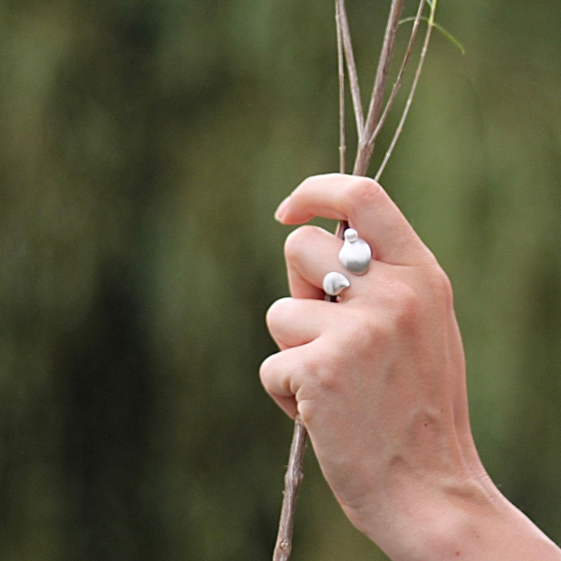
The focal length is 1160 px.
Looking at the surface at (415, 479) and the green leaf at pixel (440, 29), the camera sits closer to the surface at (415, 479).
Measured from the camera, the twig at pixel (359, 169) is 20.1 inches away.
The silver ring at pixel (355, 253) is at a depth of 17.9 inches.
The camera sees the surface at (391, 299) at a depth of 18.0 inches.
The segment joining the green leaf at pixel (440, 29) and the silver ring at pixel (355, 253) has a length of 5.8 inches.
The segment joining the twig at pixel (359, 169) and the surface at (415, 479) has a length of 5.5 inches.
